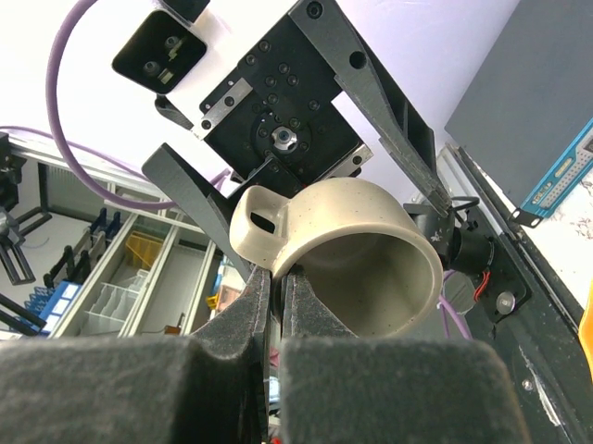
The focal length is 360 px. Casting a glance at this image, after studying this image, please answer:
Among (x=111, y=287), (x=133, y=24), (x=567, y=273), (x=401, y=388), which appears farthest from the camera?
(x=111, y=287)

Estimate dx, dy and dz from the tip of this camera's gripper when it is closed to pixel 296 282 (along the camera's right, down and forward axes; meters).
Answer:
(0.005, -0.001, -0.030)

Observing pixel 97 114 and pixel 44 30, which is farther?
pixel 97 114

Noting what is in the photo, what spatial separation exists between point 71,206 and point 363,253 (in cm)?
323.5

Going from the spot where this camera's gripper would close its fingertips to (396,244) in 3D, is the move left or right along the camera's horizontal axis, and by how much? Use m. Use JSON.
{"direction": "right", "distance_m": 0.048}

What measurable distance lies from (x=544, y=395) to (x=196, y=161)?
683 mm

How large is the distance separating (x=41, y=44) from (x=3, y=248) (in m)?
0.354

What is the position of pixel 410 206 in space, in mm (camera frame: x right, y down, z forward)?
(149, -24, 490)

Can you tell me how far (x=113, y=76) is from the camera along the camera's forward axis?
2.152 feet

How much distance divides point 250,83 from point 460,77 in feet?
1.940

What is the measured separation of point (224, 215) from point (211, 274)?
2.629m

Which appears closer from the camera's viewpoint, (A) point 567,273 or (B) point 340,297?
(B) point 340,297

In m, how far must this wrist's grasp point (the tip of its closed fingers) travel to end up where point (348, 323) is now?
0.038

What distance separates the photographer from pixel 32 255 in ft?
7.833

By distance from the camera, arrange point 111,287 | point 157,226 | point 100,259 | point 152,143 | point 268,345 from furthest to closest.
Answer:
point 157,226 > point 100,259 > point 111,287 > point 152,143 > point 268,345

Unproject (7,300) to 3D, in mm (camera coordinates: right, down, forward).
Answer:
(-456, 118, 561)

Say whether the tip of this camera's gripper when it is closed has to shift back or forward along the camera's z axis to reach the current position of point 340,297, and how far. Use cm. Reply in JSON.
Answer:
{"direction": "forward", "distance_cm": 2.0}

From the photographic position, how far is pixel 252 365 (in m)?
0.072

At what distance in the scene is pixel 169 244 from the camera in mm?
2682

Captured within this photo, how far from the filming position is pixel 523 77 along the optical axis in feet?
1.671

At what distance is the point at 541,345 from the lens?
41.3 cm

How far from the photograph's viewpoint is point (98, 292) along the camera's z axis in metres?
2.282

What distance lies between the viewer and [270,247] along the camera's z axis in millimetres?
129

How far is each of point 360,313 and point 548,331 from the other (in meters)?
0.367

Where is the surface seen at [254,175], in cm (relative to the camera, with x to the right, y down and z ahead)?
(-2.8, -3.0, 22.3)

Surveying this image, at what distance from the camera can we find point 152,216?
8.957ft

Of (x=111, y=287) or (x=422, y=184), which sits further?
(x=111, y=287)
